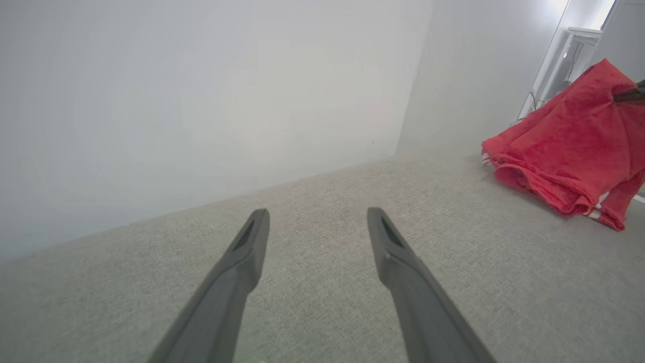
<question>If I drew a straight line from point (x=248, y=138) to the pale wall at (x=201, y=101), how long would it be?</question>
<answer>9.6 cm</answer>
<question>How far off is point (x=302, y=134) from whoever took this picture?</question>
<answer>49.1 cm</answer>
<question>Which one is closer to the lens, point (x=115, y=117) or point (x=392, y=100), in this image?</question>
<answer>point (x=115, y=117)</answer>
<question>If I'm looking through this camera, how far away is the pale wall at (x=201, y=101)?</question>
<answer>36.4 cm</answer>
